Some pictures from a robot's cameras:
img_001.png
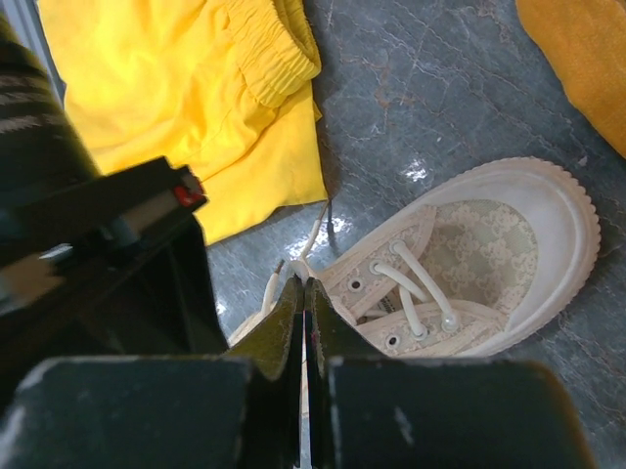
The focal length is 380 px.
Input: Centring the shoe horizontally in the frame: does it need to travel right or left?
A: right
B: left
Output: B
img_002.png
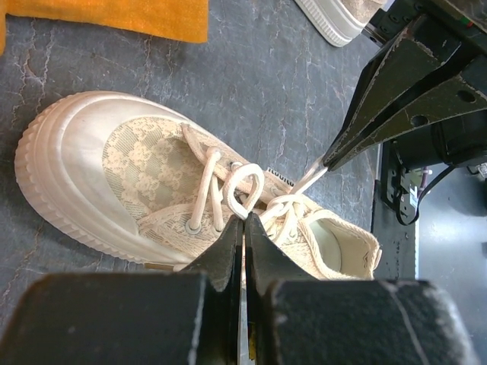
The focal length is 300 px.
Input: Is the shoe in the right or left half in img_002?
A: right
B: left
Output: B
